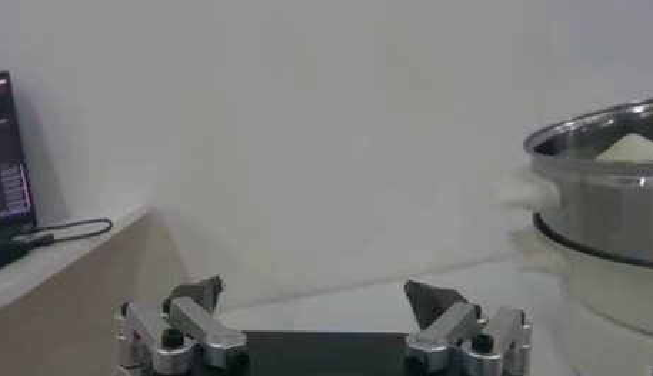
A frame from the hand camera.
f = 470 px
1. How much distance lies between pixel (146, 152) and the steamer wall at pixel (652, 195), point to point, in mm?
650
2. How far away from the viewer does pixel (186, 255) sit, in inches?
30.0
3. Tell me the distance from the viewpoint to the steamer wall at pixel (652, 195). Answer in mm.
327
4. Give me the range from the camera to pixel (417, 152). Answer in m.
0.703
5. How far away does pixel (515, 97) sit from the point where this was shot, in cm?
67.7
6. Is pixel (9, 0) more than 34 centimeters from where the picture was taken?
yes
